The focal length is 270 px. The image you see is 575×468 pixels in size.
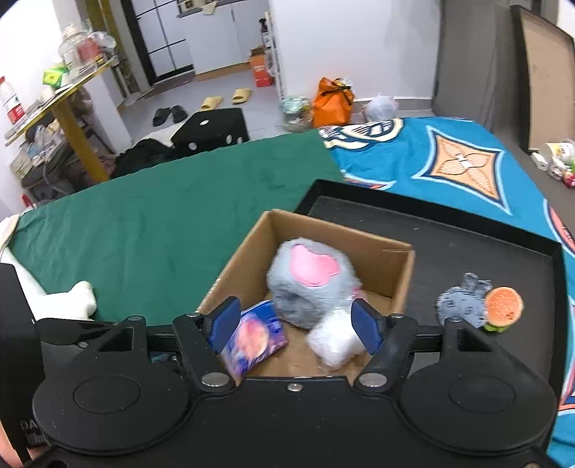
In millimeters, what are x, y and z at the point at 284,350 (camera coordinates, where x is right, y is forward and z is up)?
(-11, 270, -120)

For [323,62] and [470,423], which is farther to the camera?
[323,62]

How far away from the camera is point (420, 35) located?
1032mm

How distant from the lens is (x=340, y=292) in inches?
9.32

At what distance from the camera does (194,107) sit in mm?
1764

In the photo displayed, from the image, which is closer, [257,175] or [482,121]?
[257,175]

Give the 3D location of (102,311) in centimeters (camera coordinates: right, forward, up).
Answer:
(-30.6, 33.2, -11.7)

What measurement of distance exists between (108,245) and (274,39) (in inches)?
51.68

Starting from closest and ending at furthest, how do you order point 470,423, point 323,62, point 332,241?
point 470,423, point 332,241, point 323,62

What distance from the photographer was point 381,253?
243 mm

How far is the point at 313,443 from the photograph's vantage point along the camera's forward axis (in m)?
0.04

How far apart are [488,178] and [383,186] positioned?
21.1 centimetres

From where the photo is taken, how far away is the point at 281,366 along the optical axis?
254mm

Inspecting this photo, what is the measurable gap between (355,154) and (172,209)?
0.35 meters

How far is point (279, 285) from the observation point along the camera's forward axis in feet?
0.83

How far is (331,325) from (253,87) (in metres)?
2.02

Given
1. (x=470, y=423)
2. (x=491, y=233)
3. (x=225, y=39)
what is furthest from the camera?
(x=225, y=39)

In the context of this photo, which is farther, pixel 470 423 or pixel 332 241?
pixel 332 241

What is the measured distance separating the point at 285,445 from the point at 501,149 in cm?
62.6

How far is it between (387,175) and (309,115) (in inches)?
38.87

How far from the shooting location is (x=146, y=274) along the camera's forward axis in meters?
0.37

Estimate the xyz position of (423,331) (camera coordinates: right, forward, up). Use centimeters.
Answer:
(4.5, 8.3, -3.3)

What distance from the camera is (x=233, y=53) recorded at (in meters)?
1.99
